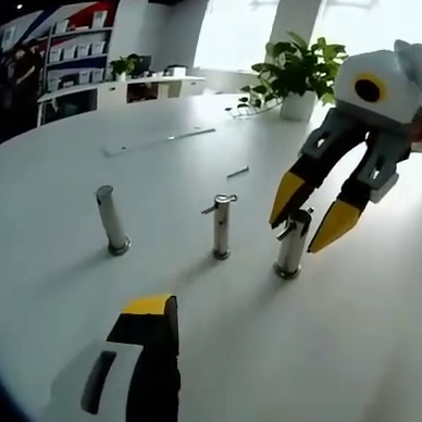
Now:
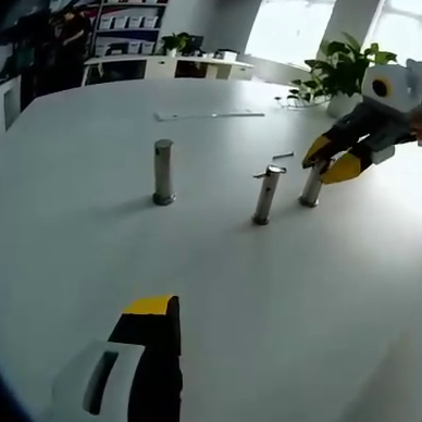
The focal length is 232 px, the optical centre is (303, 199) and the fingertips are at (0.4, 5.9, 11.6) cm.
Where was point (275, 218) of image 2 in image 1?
[235, 248]
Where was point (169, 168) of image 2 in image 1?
[115, 216]
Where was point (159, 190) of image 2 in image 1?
[111, 241]
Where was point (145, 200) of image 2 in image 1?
[100, 253]
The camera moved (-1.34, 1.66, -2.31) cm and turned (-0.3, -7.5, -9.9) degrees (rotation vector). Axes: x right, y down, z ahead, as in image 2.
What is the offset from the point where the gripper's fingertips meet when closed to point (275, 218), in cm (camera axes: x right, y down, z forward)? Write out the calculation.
Match in image 1: (235, 248)
Lens distortion: too large to triangulate
Depth ≈ 25.5 cm
Right of the camera = (x − centre x) × depth / focal length = (275 − 303) × 25.5 / 232 = -3.1 cm
Down from the camera = (y − centre y) × depth / focal length = (218 − 199) × 25.5 / 232 = 2.1 cm
From the fingertips = (right, down, depth) − fingertips = (-3.1, 2.1, 25.5) − (0.4, 5.9, 11.6) = (-3.5, -3.8, 13.9) cm
Between the fingers? no
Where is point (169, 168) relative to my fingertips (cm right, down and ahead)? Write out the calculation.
Match in image 1: (115, 216)
Lens distortion: too large to triangulate
Depth ≈ 19.8 cm
Right of the camera ≈ -13.1 cm
Down from the camera ≈ -3.1 cm
From the fingertips = (right, down, depth) − fingertips = (-13.1, -3.1, 19.8) − (0.4, 5.9, 11.6) = (-13.5, -9.0, 8.2) cm
Between the fingers? no
